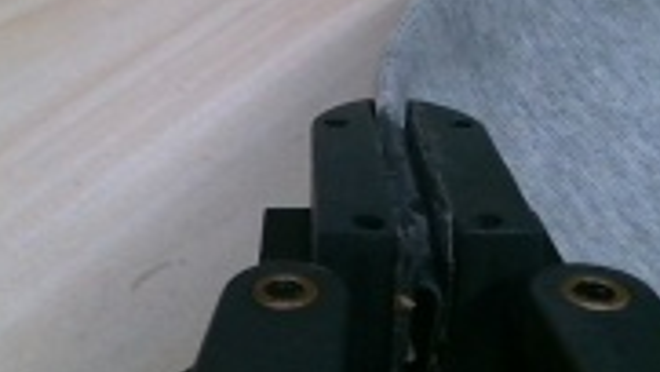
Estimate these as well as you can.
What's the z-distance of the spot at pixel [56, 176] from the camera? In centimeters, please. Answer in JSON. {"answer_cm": 16.9}
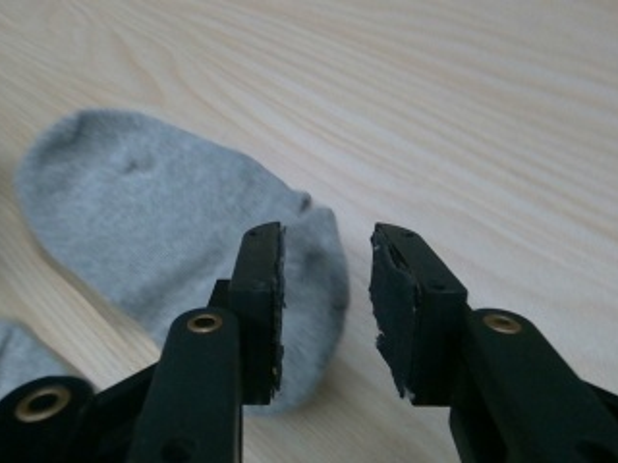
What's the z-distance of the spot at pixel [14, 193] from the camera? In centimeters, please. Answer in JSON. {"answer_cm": 18.5}
